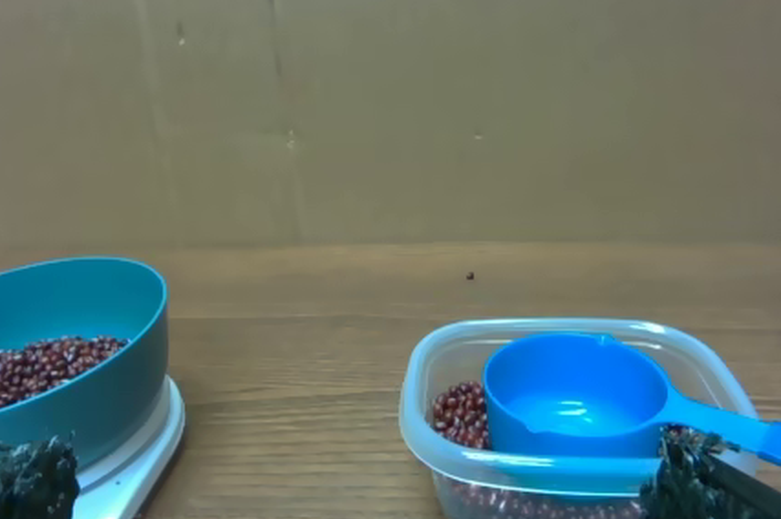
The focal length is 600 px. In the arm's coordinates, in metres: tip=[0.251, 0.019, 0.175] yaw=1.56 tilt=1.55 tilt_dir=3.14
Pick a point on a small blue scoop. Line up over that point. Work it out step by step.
Small blue scoop: at (584, 401)
Where the gripper would land: below the image
Error right in the image ≈ 0.103 m
Error up in the image ≈ 0.183 m
Image right, in the arm's axes = (cos(yaw), sin(yaw)) = (cos(1.56), sin(1.56)) = (0.011, 1.000)
Image up, in the arm's axes = (-sin(yaw), cos(yaw)) = (-1.000, 0.011)
Move = error right × image right + error up × image up = 0.103 × (0.011, 1.000) + 0.183 × (-1.000, 0.011) = (-0.182, 0.105) m
Target = tip + move = (0.251, 0.019) + (-0.182, 0.105) = (0.069, 0.124) m
Length of the move = √((-0.182)² + 0.105²) = 0.210 m
Lined up before the move (within 0.02 m)? 0.210 ≥ 0.02, so no
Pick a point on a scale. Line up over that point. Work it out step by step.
Scale: at (116, 483)
Where the gripper would land: below the image
Error right in the image ≈ -0.152 m
Error up in the image ≈ 0.163 m
Image right, in the arm's axes = (cos(yaw), sin(yaw)) = (cos(1.56), sin(1.56)) = (0.011, 1.000)
Image up, in the arm's axes = (-sin(yaw), cos(yaw)) = (-1.000, 0.011)
Move = error right × image right + error up × image up = -0.152 × (0.011, 1.000) + 0.163 × (-1.000, 0.011) = (-0.165, -0.150) m
Target = tip + move = (0.251, 0.019) + (-0.165, -0.150) = (0.086, -0.131) m
Length of the move = √((-0.165)² + (-0.150)²) = 0.223 m
Lined up before the move (within 0.02 m)? 0.223 ≥ 0.02, so no
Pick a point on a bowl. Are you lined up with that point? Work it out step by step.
Bowl: at (88, 296)
Where the gripper would land: below the image
Error right in the image ≈ -0.200 m
Error up in the image ≈ 0.274 m
Image right, in the arm's axes = (cos(yaw), sin(yaw)) = (cos(1.56), sin(1.56)) = (0.011, 1.000)
Image up, in the arm's axes = (-sin(yaw), cos(yaw)) = (-1.000, 0.011)
Move = error right × image right + error up × image up = -0.200 × (0.011, 1.000) + 0.274 × (-1.000, 0.011) = (-0.276, -0.197) m
Target = tip + move = (0.251, 0.019) + (-0.276, -0.197) = (-0.025, -0.178) m
Length of the move = √((-0.276)² + (-0.197)²) = 0.339 m
Lined up (within 0.02 m)? 0.339 ≥ 0.02, so no
